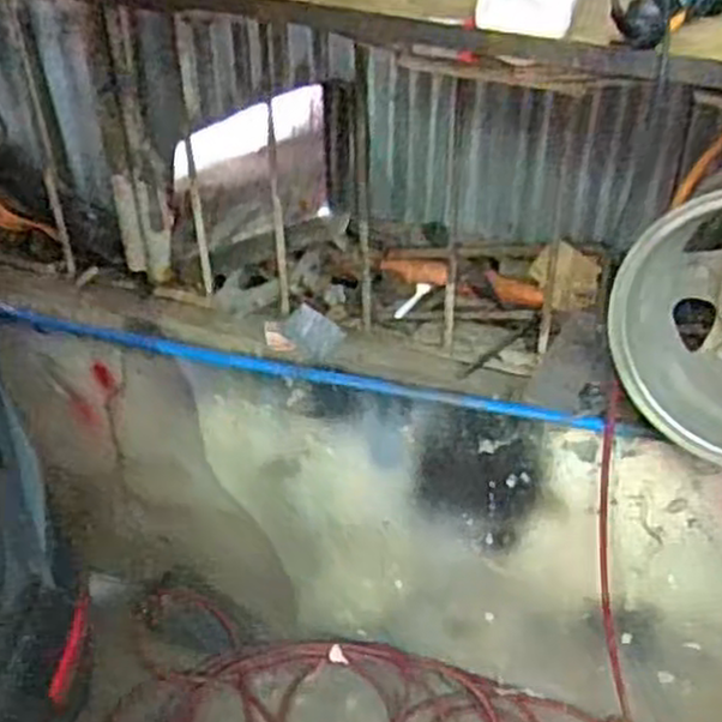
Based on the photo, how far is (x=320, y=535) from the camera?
1.811 m

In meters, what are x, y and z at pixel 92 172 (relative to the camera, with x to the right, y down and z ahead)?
(-0.499, -0.344, 1.758)

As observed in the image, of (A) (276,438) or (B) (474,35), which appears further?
(A) (276,438)

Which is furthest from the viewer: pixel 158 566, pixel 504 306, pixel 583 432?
pixel 158 566

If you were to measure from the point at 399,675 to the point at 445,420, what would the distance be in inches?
25.51

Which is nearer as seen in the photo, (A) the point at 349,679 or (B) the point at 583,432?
(B) the point at 583,432

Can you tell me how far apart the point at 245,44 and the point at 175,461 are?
849mm

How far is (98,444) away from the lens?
6.448 feet

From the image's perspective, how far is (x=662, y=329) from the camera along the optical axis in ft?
4.338

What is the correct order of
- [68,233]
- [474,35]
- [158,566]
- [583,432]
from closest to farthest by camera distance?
1. [474,35]
2. [583,432]
3. [68,233]
4. [158,566]

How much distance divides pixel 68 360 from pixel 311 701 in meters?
0.867

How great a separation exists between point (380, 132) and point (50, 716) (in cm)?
110.5

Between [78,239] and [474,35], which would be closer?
[474,35]

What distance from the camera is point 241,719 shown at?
180.6 centimetres

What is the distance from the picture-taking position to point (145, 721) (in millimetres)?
1803

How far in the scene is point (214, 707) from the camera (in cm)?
183.2

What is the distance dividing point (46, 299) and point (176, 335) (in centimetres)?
30.6

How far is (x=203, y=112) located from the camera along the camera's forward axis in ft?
5.717

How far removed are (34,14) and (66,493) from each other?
957 millimetres

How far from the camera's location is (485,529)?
5.365ft

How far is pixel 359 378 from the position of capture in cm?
155.8

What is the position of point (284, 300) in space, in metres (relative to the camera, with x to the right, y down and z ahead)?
(-0.135, -0.102, 1.649)

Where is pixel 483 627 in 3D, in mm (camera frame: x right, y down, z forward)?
(248, 539, 1763)
